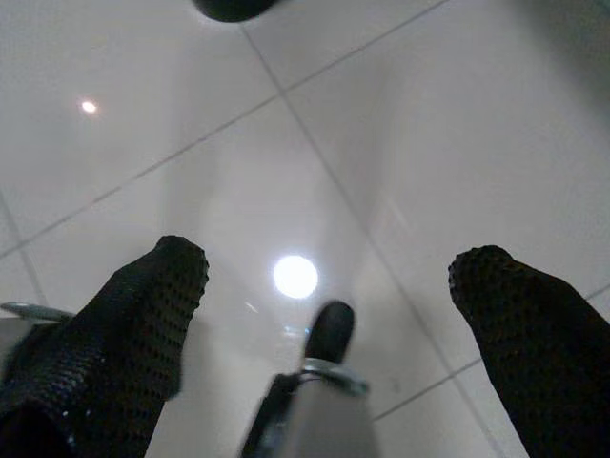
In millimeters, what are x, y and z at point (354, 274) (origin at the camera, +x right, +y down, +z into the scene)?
(78, 80, 622)

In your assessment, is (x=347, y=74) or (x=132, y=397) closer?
(x=132, y=397)

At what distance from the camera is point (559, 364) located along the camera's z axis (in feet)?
0.22

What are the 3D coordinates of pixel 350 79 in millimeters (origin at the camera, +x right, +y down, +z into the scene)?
(78, -254, 676)

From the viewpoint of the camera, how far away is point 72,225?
67.8cm

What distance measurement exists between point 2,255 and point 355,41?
2.404ft

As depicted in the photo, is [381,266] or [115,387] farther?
[381,266]

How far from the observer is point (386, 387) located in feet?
1.93

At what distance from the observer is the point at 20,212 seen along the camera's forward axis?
2.267 feet

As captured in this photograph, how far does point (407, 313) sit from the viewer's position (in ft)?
1.98

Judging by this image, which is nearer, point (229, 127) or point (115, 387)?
point (115, 387)

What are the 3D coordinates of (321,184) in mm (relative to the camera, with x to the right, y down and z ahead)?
(27, -67, 649)

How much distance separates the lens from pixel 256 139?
672mm

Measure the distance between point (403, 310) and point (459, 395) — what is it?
0.478ft

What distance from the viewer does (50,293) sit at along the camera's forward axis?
0.66 m

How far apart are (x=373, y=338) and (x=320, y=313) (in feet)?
0.30

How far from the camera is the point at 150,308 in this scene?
0.235 feet

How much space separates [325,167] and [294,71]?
188mm

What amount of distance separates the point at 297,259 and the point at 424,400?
0.946 feet

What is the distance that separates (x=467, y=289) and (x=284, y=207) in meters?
0.56

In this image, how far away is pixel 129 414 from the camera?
64 millimetres
